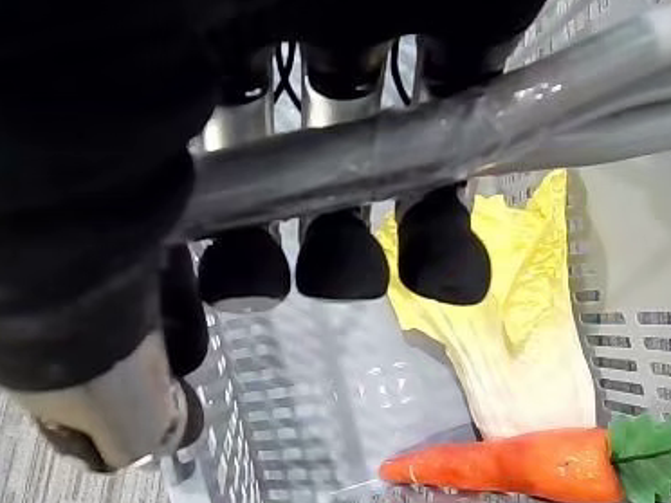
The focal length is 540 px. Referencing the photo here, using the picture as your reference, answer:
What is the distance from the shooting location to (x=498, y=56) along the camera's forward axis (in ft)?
0.324

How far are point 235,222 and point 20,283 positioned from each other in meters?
0.052

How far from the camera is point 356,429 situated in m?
0.366

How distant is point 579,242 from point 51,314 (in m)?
0.326

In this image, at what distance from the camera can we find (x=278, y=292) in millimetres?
118

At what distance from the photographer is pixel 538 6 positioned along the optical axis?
0.294ft

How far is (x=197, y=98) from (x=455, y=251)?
77 mm

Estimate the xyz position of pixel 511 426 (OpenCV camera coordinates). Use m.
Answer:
(0.100, 0.102, 0.332)

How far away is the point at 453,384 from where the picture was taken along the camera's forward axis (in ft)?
1.217

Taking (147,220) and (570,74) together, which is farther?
(570,74)

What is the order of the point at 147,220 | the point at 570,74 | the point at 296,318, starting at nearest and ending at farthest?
the point at 147,220
the point at 570,74
the point at 296,318

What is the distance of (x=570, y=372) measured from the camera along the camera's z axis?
0.329 metres

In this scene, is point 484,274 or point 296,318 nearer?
point 484,274

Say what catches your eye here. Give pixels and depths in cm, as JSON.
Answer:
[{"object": "pale cabbage leaf", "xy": [513, 330], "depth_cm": 33.9}]

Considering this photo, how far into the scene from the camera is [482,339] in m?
0.346

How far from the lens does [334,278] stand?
0.400 ft

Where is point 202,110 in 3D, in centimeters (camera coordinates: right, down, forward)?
(-1.5, -1.6, 6.2)
